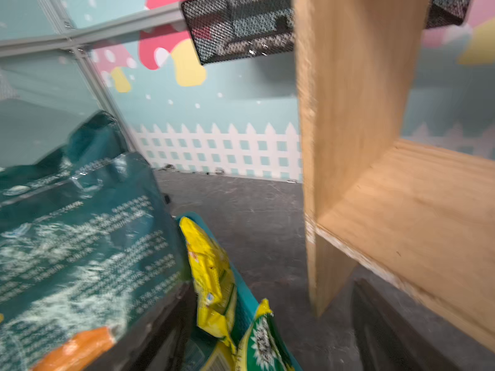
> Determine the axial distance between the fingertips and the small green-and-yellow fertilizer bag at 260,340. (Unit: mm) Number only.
49
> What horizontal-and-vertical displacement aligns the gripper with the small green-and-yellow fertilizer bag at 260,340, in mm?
left 11; down 126
